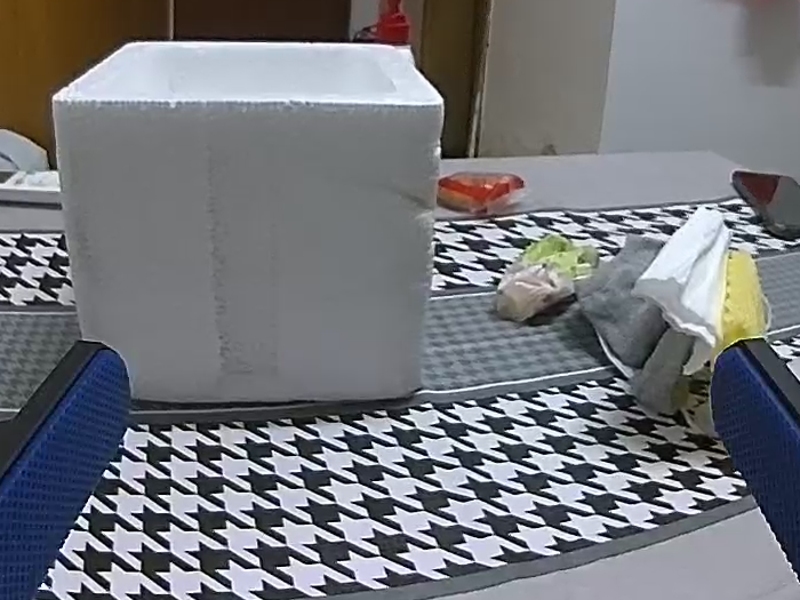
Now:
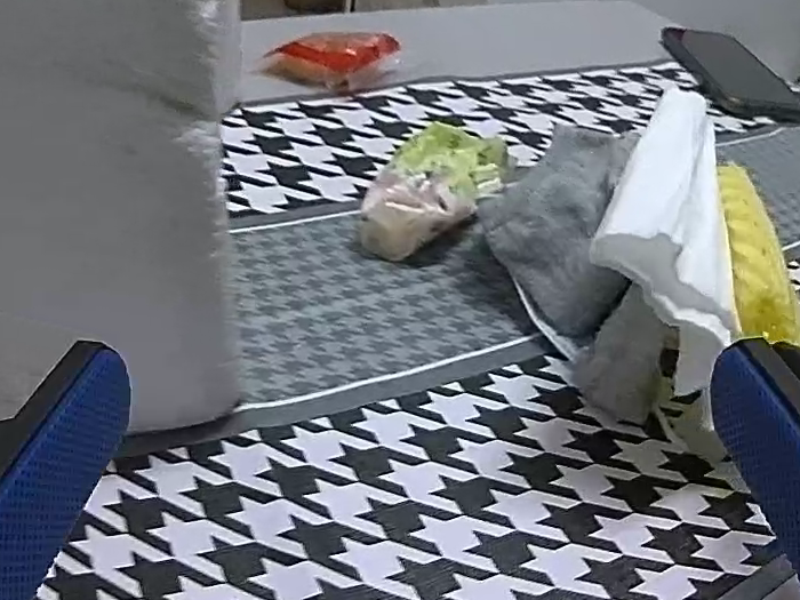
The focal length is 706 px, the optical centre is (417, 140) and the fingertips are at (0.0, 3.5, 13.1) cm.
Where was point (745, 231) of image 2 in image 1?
[739, 287]
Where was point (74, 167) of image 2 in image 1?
[356, 231]
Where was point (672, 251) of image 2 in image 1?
[678, 288]
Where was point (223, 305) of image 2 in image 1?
[422, 318]
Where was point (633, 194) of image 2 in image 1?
[660, 259]
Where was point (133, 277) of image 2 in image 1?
[375, 300]
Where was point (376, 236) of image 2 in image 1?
[507, 305]
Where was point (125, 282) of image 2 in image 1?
[369, 303]
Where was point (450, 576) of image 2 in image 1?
[545, 481]
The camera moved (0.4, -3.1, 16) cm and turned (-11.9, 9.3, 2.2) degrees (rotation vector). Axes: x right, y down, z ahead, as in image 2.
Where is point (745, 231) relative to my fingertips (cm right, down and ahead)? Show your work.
In image 1: (739, 287)
Lens distortion: too large to triangulate
Estimated depth ~ 21.7 cm
Right of the camera ~ 11.0 cm
Down from the camera ~ 3.1 cm
Offset = (right, down, depth) - fingertips = (11.0, 3.1, 21.7) - (0.0, 3.5, 13.1) = (11.0, -0.4, 8.6) cm
Between the fingers? no
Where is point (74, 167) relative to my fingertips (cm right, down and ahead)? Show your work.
In image 1: (356, 231)
Lens distortion: too large to triangulate
Estimated depth ~ 15.6 cm
Right of the camera ~ -8.3 cm
Down from the camera ~ 0.7 cm
Offset = (right, down, depth) - fingertips = (-8.3, 0.7, 15.6) - (0.0, 3.5, 13.1) = (-8.3, -2.8, 2.5) cm
Between the fingers? no
